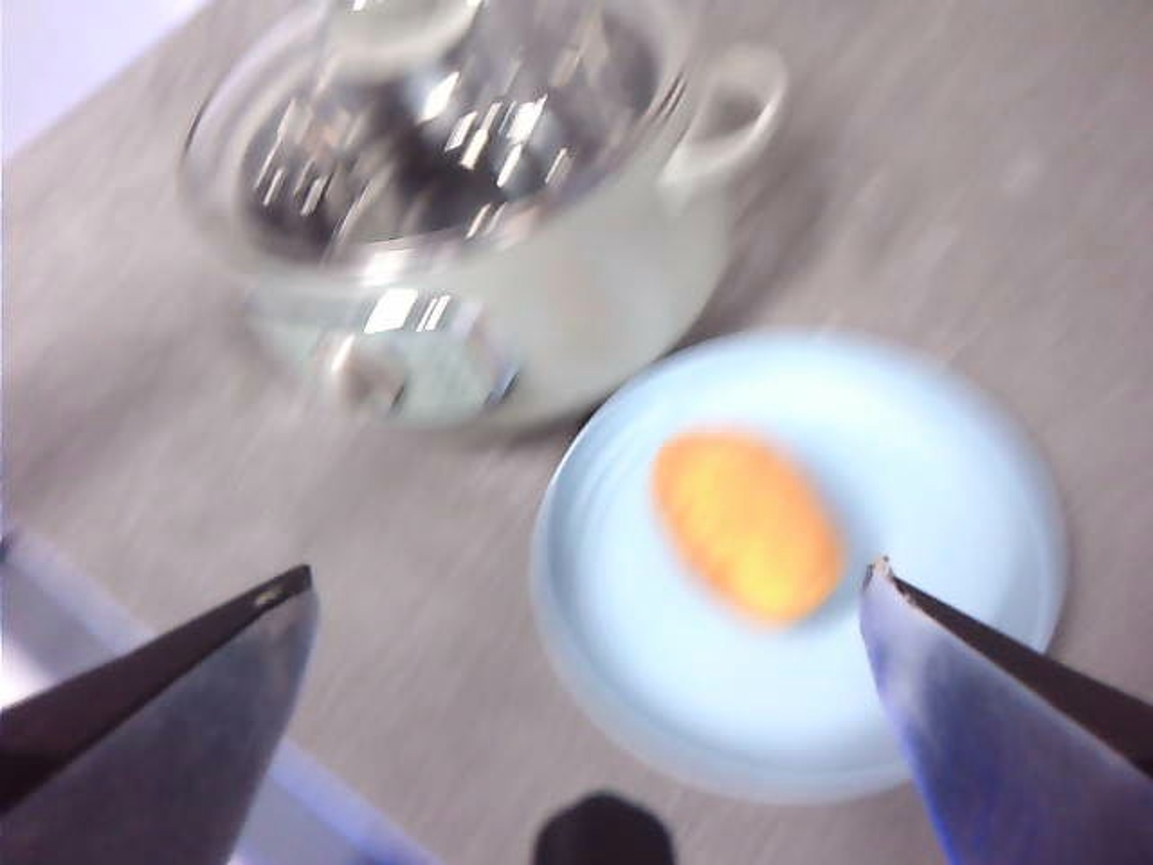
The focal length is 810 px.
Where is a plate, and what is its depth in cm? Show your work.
Pixel: (937, 451)
Edges: (603, 729), (974, 390)
Size in pixels = √((974 − 603)² + (729 − 390)²) = 503 px
True size ≈ 22.3 cm
Depth = focal length × true size / size in pixels = 810 × 22.3 / 503 = 35.9 cm
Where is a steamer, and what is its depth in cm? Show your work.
Pixel: (577, 307)
Edges: (190, 215), (730, 215)
Size in pixels = 730 − 190 = 540 px
True size ≈ 24.1 cm
Depth = focal length × true size / size in pixels = 810 × 24.1 / 540 = 36.1 cm
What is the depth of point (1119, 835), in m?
0.071
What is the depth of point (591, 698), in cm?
31.1
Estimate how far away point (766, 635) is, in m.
0.327
